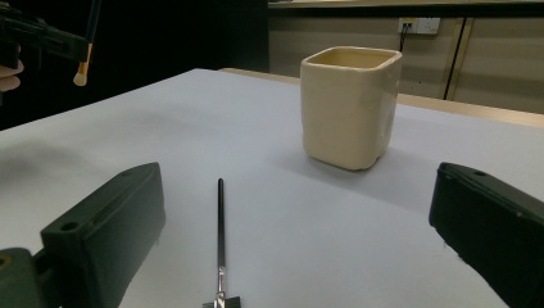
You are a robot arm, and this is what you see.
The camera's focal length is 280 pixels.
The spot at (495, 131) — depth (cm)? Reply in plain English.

34.1 centimeters from the camera.

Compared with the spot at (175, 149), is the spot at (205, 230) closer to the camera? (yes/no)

Yes

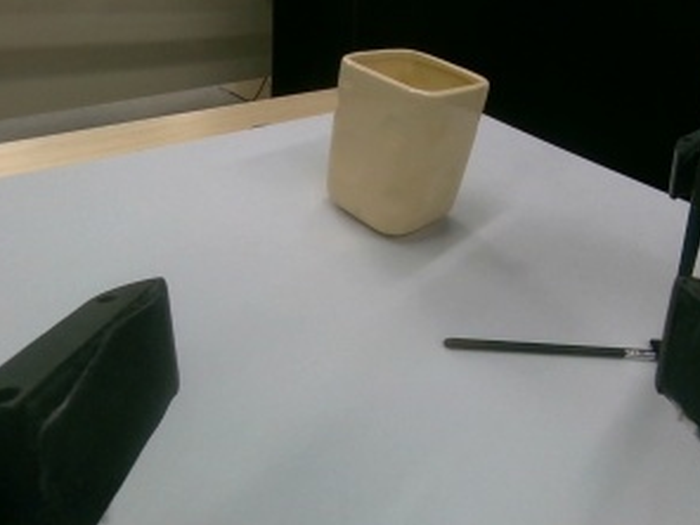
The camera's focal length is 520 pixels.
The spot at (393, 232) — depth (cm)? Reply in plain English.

36.7 centimeters from the camera.

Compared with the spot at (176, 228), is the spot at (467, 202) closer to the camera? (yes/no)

No

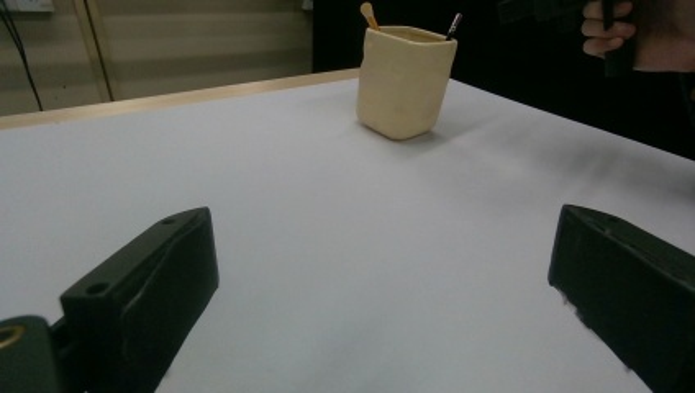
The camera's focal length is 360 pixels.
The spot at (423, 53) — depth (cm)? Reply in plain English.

35.5 centimeters from the camera.

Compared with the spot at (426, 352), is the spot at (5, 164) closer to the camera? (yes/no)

No

